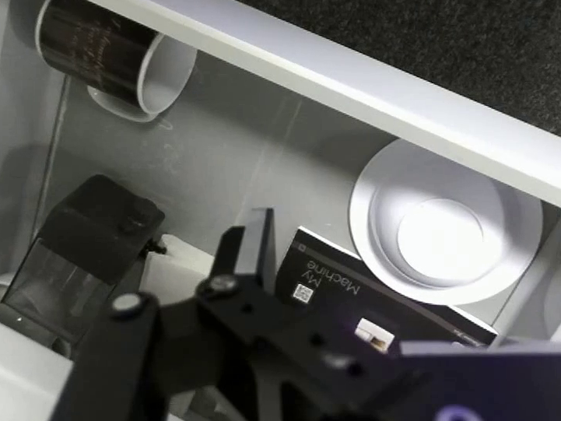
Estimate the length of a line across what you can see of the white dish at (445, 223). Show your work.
Real span ≈ 16.4 cm
Opposite edges: (351, 194), (524, 270)
Span in the image = sqrt((524 - 351)^2 + (270 - 194)^2) = 189 px
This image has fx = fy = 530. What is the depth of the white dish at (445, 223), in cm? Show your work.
Distance from the camera = focal length * real span / span in the image = 530 * 16.4 / 189 = 46.0 cm
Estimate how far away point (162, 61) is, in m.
0.478
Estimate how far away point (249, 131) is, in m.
0.504
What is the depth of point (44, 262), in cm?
52.2
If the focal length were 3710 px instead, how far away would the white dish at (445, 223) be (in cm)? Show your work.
Distance from the camera = focal length * real span / span in the image = 3710 * 16.4 / 189 = 321.9 cm
